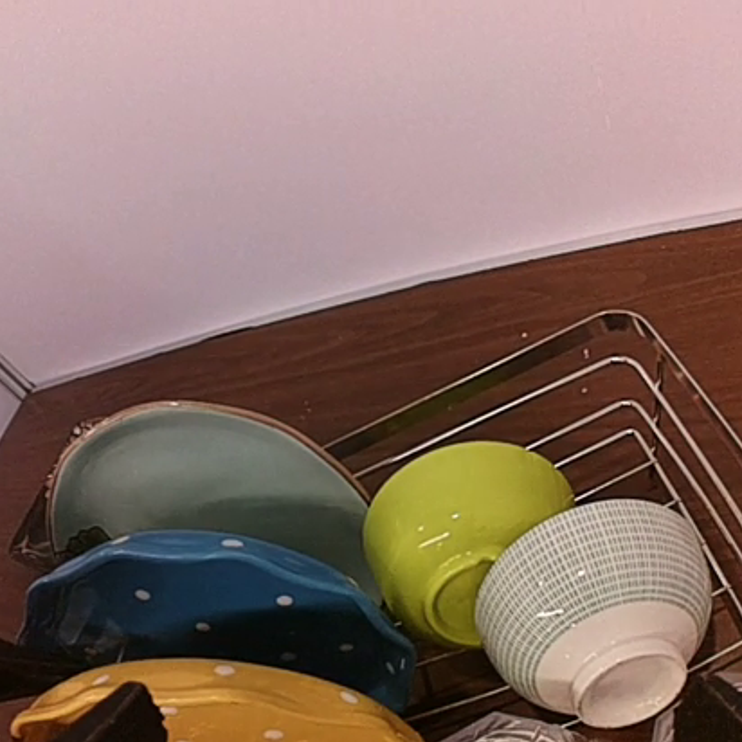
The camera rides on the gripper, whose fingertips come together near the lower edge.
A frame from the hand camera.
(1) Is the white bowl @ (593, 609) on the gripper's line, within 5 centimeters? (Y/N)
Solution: N
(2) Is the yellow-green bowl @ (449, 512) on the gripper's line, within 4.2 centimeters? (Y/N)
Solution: N
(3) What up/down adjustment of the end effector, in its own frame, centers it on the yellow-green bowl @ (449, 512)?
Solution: The gripper's vertical error to the yellow-green bowl @ (449, 512), expressed in its own frame, is 2.6 inches down.
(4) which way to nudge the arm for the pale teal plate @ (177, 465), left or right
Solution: Going by the photo, left.
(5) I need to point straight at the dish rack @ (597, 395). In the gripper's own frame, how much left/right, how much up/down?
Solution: In the end effector's frame, pointing the fingers straight at the dish rack @ (597, 395) calls for a shift of 5.0 inches to the right and 3.0 inches down.
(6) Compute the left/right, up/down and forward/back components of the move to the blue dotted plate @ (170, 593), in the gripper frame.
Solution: It's 4.2 inches to the left, 3.5 inches down and 5.0 inches forward in the gripper's frame.
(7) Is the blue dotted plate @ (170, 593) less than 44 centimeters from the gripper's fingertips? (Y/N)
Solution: Y
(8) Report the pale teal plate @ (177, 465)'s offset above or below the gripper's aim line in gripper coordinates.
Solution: The up/down offset of the pale teal plate @ (177, 465) from the tool axis, in the gripper's own frame, is 2.4 inches down.
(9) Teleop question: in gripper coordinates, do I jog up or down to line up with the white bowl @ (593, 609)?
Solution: In the tool frame, pointing straight at the white bowl @ (593, 609) requires the gripper to move down.
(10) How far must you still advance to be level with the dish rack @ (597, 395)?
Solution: Estimated 12.6 inches.
